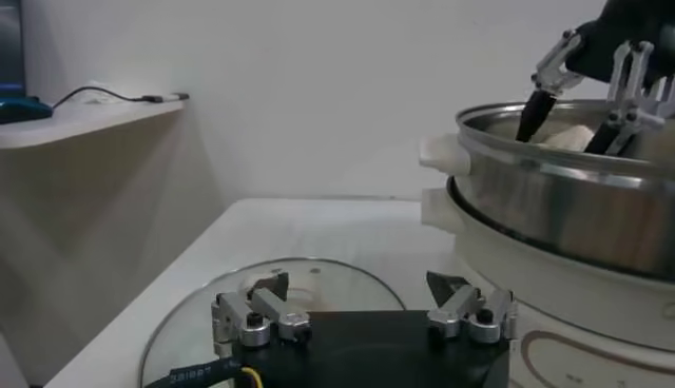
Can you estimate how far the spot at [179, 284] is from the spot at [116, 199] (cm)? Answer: Roughly 45.8 cm.
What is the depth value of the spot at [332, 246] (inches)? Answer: About 21.9 in from the camera.
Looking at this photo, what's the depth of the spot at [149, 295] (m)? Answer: It's about 0.457 m away.
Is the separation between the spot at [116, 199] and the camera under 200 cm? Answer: yep
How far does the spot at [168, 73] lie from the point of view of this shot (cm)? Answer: Roughly 69.0 cm.
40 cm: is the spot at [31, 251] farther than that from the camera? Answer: yep
